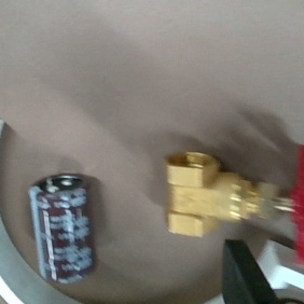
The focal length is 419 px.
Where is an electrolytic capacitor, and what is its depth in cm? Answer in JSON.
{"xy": [61, 228], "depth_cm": 20.0}
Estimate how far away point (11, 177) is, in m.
0.228
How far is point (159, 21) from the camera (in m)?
0.203
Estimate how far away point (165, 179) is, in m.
0.217
